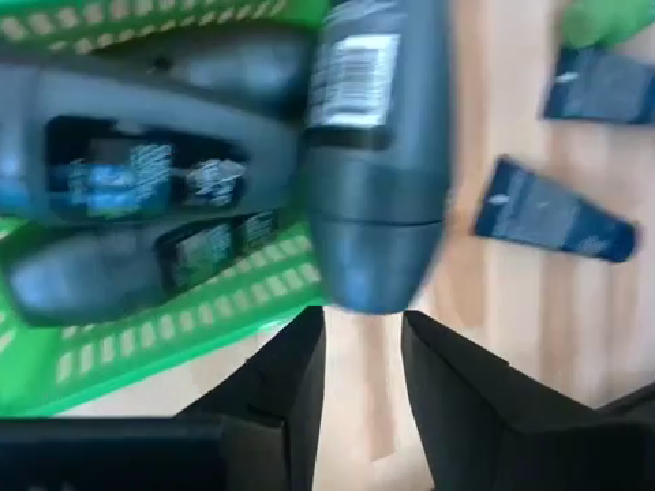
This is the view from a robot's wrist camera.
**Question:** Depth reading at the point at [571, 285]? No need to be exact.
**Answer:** The camera is 29 centimetres from the point at [571, 285].

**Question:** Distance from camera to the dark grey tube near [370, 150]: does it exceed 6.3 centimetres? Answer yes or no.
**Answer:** yes

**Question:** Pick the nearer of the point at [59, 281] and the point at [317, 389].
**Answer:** The point at [317, 389], by the look of it.

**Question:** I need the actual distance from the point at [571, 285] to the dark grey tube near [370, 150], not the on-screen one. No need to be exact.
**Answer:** roughly 24 centimetres

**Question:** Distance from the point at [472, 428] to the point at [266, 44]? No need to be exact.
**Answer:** Somewhere around 13 centimetres.

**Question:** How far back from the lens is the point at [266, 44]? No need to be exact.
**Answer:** Maybe 14 centimetres.

